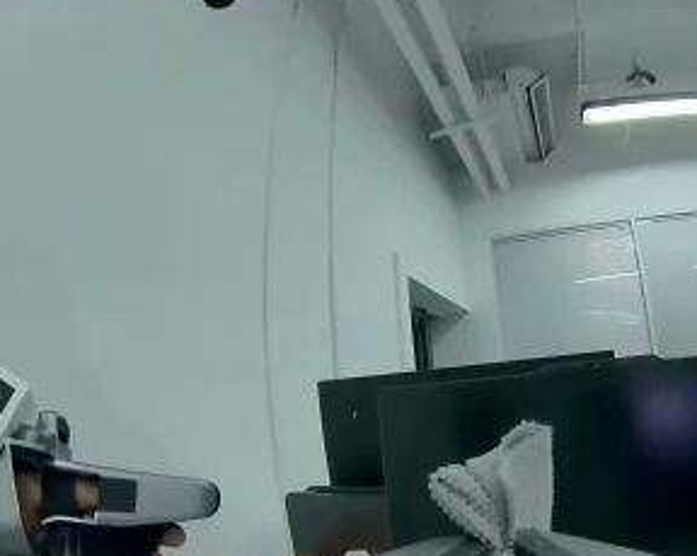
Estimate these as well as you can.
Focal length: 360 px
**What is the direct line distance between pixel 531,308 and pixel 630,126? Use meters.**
1.91 m

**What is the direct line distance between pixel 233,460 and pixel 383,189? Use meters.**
1.50 m

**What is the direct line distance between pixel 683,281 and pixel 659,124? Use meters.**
1.49 m

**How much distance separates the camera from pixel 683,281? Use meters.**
2.00 m

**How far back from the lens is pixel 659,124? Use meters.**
2.40 m

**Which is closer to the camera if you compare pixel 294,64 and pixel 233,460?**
pixel 233,460

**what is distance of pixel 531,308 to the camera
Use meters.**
2.67 m

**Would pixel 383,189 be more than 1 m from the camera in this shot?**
yes

